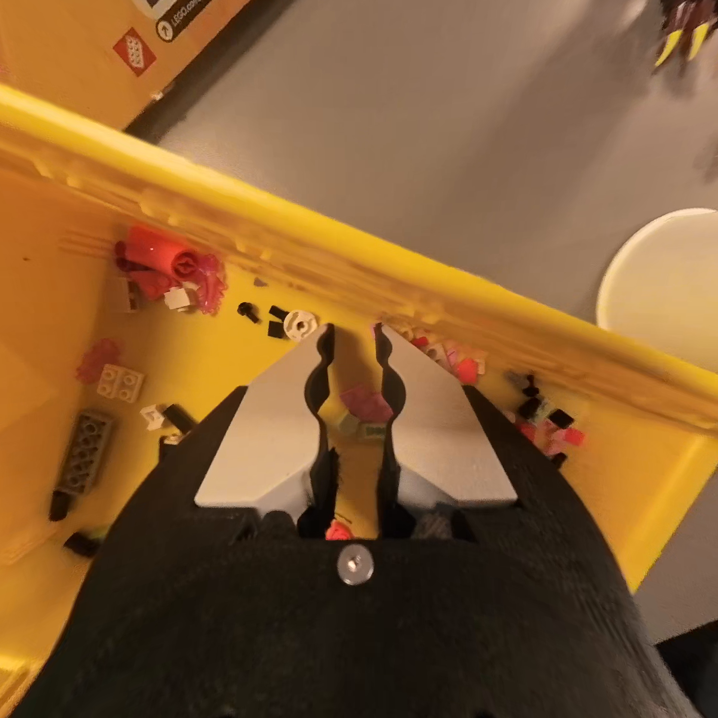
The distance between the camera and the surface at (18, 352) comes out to 4.7 inches.
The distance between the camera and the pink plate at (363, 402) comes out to 6.3 inches.
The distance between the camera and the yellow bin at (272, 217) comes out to 2.0 inches.
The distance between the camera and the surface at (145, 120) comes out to 5.3 inches.
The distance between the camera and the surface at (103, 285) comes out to 5.6 inches.
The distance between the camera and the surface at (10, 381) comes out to 4.7 inches.
